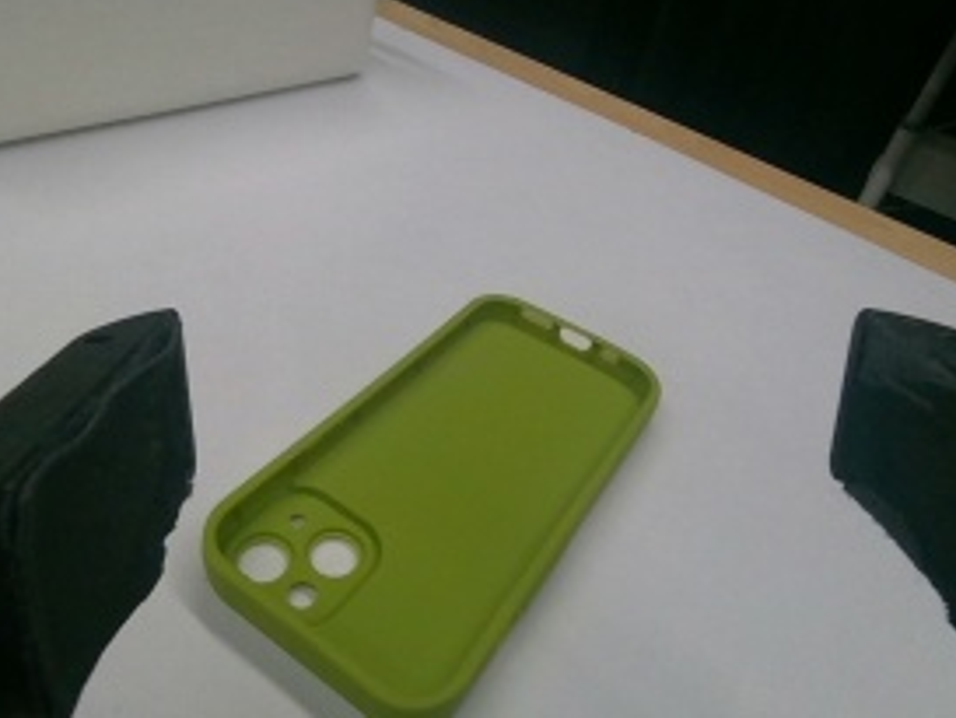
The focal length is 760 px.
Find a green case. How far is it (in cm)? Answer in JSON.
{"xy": [386, 544], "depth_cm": 20.4}
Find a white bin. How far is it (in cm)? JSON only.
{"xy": [26, 8], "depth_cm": 30.7}
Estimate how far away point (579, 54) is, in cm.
160.3
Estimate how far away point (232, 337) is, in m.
0.263
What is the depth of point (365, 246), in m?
0.322
